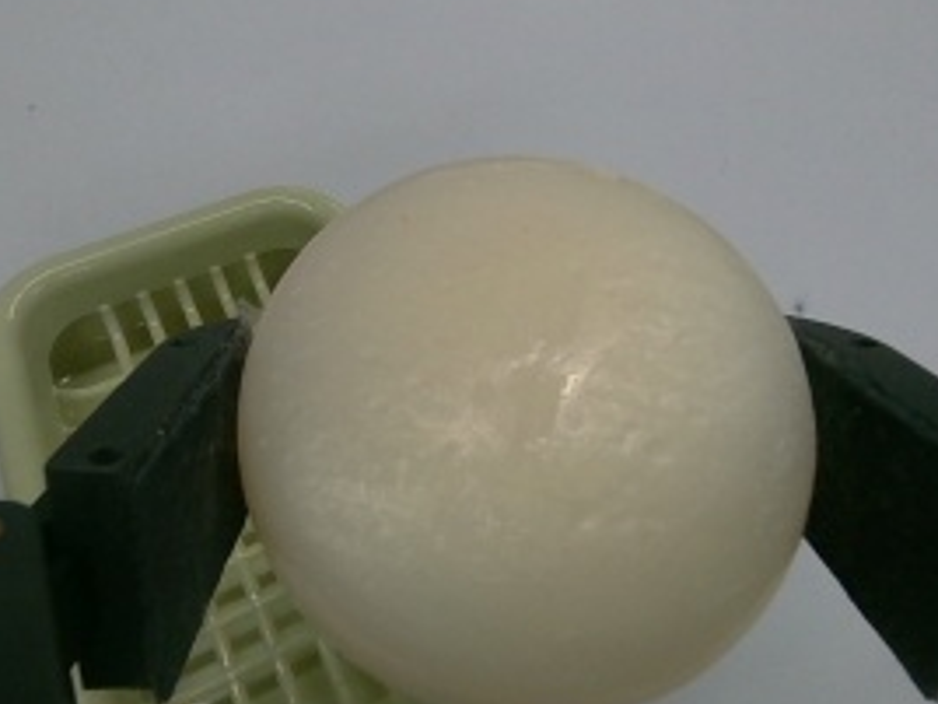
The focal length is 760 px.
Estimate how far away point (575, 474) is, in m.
0.070
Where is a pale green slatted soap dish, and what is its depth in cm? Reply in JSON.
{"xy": [103, 299], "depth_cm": 17.3}
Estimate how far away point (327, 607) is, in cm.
7.4
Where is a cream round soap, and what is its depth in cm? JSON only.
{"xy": [526, 401], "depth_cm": 7.2}
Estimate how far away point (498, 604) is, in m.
0.069
